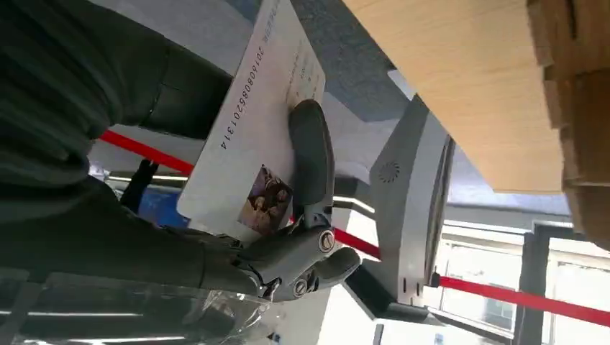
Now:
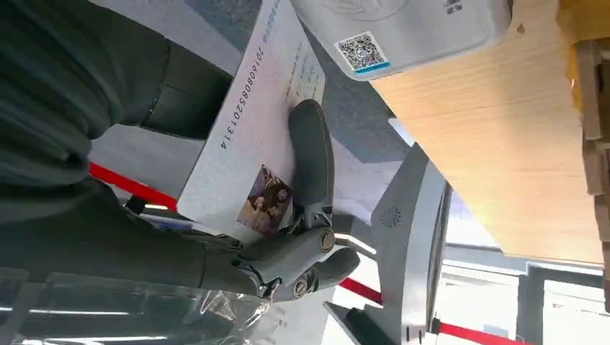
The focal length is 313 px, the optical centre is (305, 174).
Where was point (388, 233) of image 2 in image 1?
[387, 189]
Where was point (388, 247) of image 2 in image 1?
[386, 203]
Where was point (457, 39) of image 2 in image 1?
out of view
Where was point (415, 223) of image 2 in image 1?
[414, 178]
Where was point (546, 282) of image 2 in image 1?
[551, 239]
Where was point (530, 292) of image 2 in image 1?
[535, 250]
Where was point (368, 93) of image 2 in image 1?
[365, 42]
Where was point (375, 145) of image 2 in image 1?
[375, 102]
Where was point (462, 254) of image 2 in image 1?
[467, 213]
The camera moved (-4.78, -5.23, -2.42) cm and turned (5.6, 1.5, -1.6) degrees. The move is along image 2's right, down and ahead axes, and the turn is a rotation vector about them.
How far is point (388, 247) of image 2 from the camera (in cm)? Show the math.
Same point in image 1: (386, 203)
Lens distortion: small
Corrected for the turn = (386, 203) rotated by (-5.6, -1.5, 1.6) degrees = (377, 236)
Disparity in x = 377 - 388 = -11 px
Pixels from centre = 377 - 305 = 72 px
Depth = (focal length * move right - pixels from centre * move ahead) / disparity = (313 * (-4.78) - 72 * (-2.42)) / (-11) = (-1496.14 - (-174.24)) / (-11) = -1321.9 / (-11) = 120.2 cm
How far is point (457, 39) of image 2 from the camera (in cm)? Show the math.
Same point in image 1: out of view, so can't triangulate
Estimated depth ~ 14.0 cm
